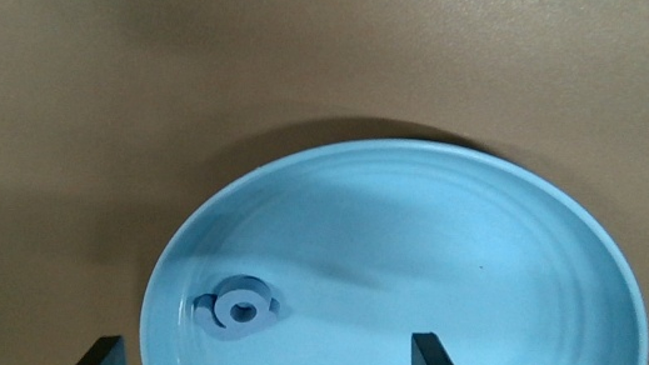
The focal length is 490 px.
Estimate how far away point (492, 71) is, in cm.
17.1
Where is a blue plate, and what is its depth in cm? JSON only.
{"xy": [423, 288], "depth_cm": 20.2}
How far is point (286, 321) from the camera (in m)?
0.214
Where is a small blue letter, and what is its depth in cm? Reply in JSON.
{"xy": [240, 309], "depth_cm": 21.0}
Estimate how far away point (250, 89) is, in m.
0.181
